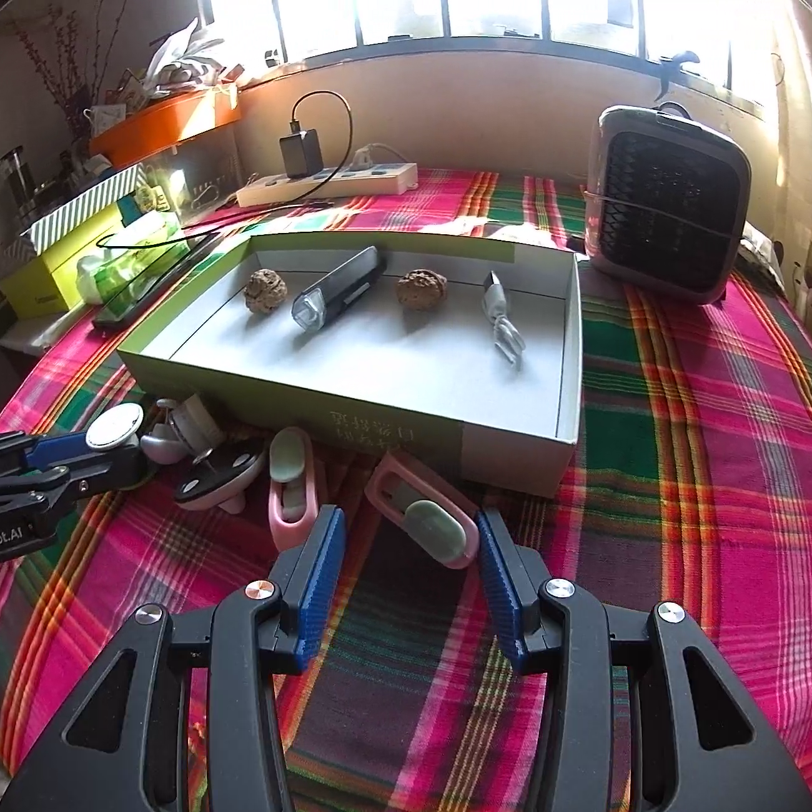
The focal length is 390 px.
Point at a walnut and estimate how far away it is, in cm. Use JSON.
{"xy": [420, 288], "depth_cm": 20.6}
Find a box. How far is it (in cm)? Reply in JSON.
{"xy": [388, 376], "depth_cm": 19.2}
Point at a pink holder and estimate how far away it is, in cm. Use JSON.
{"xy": [399, 463], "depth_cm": 12.6}
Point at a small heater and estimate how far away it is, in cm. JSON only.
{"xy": [669, 184], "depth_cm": 16.6}
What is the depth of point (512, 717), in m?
0.091
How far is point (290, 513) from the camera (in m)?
0.127
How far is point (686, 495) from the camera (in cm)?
13.2
